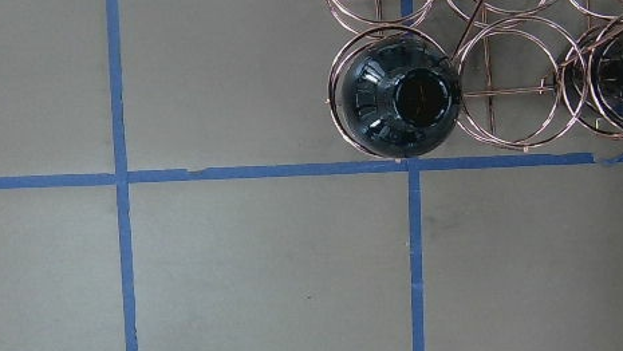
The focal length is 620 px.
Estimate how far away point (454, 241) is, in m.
0.528
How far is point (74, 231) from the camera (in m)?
0.520
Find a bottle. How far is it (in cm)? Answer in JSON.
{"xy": [402, 85], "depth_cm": 26.5}
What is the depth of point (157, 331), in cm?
52.7
